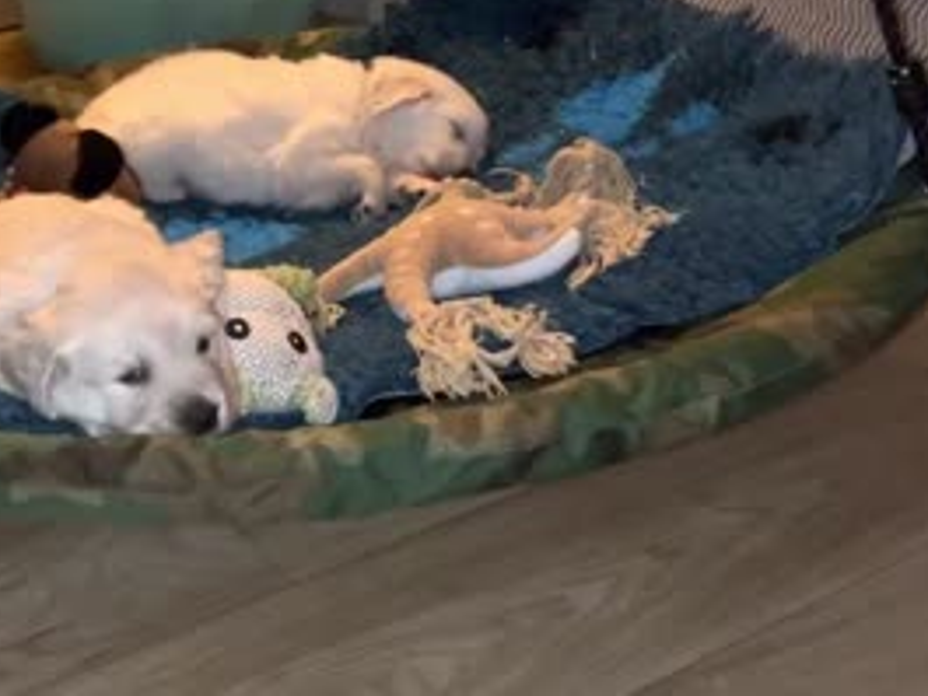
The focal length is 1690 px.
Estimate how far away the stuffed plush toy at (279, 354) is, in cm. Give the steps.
Opposite edges: (279, 265), (308, 423)
Actual span ≈ 13.3 cm
Span in pixels = √((308 - 279)² + (423 - 265)²) = 161 px
Distance from the camera = focal length × actual span / span in pixels = 1690 × 13.3 / 161 = 139.6 cm
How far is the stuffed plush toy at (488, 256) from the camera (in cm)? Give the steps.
Opposite edges: (321, 323), (676, 218)
Actual span ≈ 34.8 cm
Span in pixels = √((676 - 321)² + (323 - 218)²) = 370 px
Distance from the camera = focal length × actual span / span in pixels = 1690 × 34.8 / 370 = 159.0 cm
